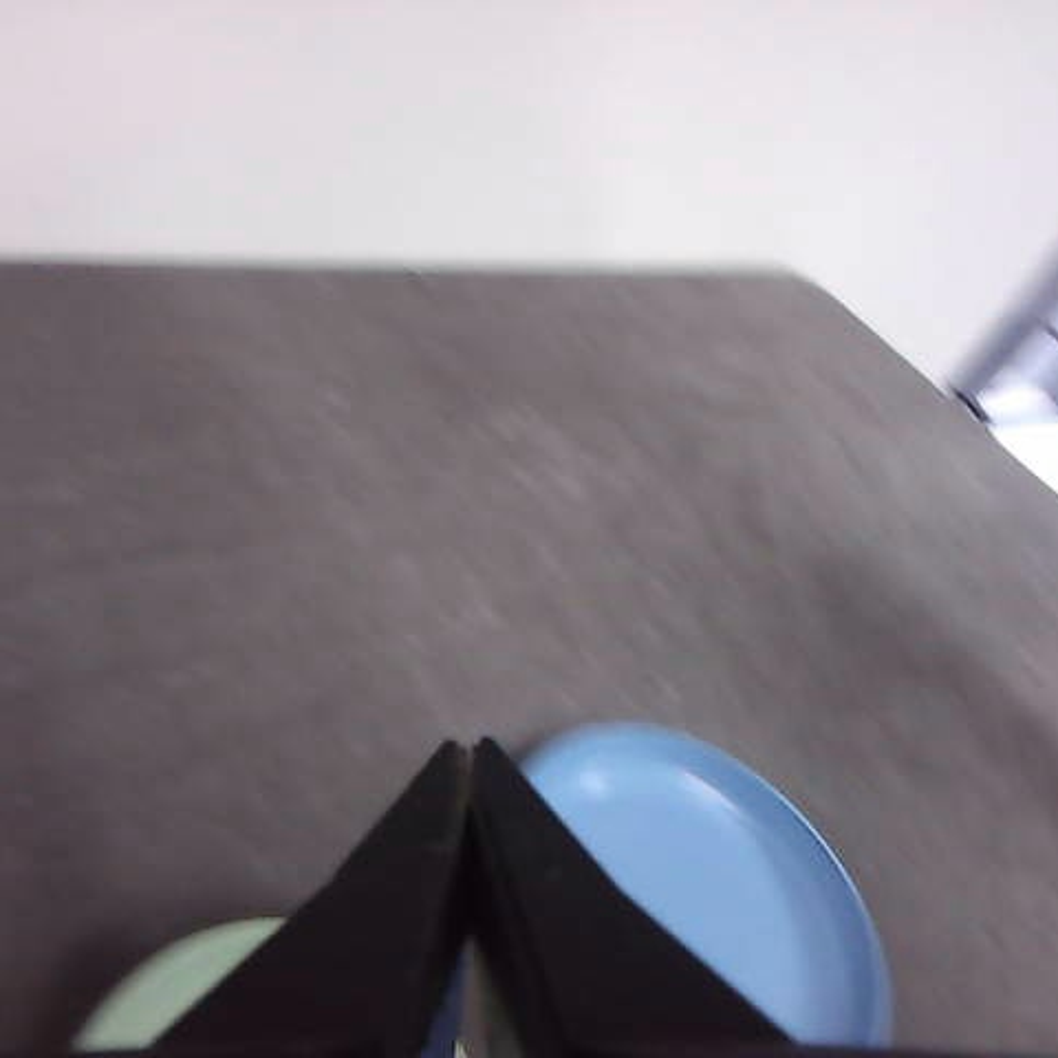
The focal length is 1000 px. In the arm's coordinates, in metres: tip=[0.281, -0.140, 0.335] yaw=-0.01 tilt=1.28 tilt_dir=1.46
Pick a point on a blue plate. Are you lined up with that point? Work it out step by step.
Blue plate: at (699, 882)
Going straight down, the gripper lands: below the picture
Error right in the picture ≈ 0.205 m
Error up in the picture ≈ 0.202 m
Picture right, in the arm's axes = (cos(yaw), sin(yaw)) = (cos(-0.01), sin(-0.01)) = (1.000, -0.010)
Picture up, in the arm's axes = (-sin(yaw), cos(yaw)) = (0.010, 1.000)
Move = error right * picture right + error up * picture up = 0.205 * (1.000, -0.010) + 0.202 * (0.010, 1.000) = (0.207, 0.200) m
Target = tip + move = (0.281, -0.140) + (0.207, 0.200) = (0.488, 0.060) m
Length of the move = sqrt(0.207^2 + 0.200^2) = 0.288 m
Lined up (within 0.02 m)? 0.288 >= 0.02, so no
